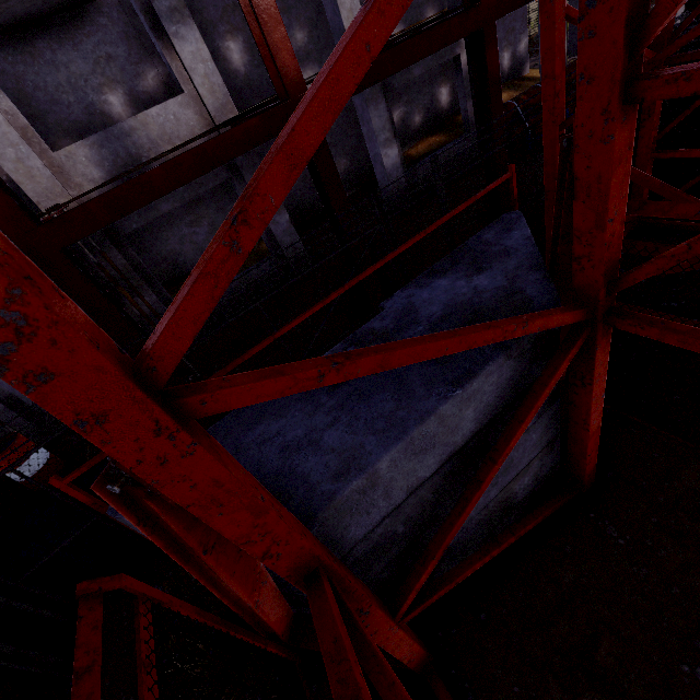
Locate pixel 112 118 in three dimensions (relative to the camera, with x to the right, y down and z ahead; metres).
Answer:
(-6.82, -6.64, 10.04)

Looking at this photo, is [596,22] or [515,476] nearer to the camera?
[596,22]

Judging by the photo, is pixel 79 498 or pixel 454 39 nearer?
pixel 79 498

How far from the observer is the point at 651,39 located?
138cm

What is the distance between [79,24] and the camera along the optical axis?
9047 mm

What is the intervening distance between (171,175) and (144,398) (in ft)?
15.8

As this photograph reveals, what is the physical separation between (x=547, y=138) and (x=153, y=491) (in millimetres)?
5563

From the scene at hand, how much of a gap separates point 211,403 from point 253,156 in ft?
30.0

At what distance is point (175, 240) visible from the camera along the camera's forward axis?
1202 centimetres

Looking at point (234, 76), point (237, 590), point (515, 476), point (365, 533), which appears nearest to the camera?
point (237, 590)

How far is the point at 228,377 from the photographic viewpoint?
3.86 ft

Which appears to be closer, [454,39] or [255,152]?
[454,39]

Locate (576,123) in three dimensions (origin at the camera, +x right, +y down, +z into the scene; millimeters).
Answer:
(1086, -1086, 1675)

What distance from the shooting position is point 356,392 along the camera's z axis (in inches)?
99.8

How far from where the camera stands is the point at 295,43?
11.7m

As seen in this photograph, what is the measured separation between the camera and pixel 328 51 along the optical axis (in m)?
12.3

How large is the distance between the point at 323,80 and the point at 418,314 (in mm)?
2164

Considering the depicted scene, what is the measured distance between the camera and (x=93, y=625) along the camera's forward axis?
1.82 metres

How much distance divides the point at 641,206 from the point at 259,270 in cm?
870

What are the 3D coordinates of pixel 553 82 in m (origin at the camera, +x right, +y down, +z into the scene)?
(2.35, -3.08, 4.04)

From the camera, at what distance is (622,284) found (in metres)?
2.02

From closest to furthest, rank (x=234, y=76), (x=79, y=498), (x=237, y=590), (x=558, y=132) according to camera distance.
(x=237, y=590), (x=79, y=498), (x=558, y=132), (x=234, y=76)

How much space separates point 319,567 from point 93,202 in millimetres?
4986
